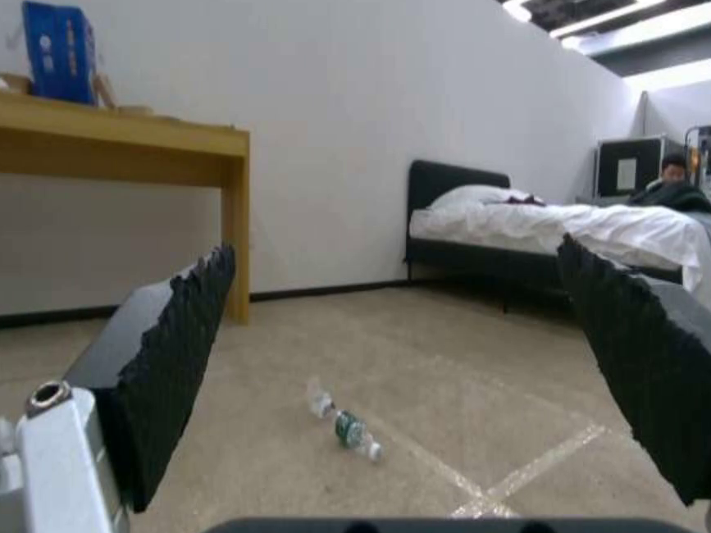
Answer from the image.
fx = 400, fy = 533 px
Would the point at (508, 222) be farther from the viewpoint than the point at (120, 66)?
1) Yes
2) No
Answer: 1) Yes
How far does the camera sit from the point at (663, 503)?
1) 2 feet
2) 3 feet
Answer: 2) 3 feet
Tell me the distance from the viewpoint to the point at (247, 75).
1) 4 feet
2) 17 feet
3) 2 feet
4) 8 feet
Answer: 4) 8 feet
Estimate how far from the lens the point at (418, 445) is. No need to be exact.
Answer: 4 feet
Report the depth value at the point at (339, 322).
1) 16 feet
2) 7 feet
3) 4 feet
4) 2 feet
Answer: 2) 7 feet
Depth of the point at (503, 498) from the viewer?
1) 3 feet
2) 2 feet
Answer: 1) 3 feet
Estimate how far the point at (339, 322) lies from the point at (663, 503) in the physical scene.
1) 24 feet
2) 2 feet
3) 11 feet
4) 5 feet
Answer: 4) 5 feet
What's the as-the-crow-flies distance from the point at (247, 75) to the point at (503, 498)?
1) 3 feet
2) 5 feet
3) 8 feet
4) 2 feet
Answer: 3) 8 feet
